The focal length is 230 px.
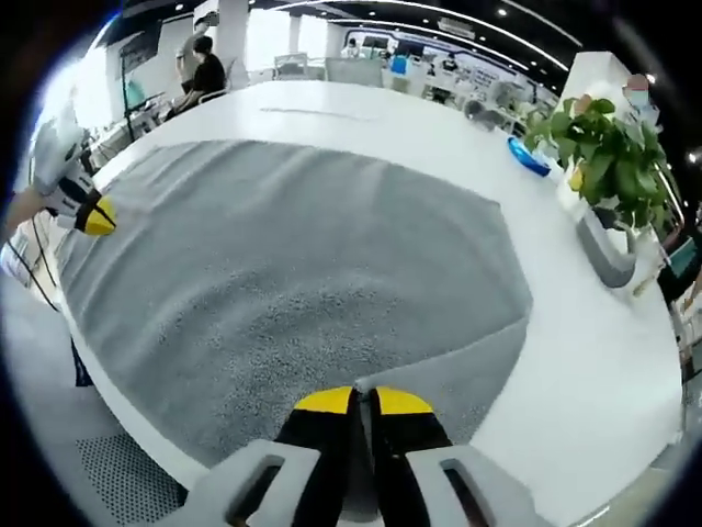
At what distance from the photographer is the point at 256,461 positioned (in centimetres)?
4.3
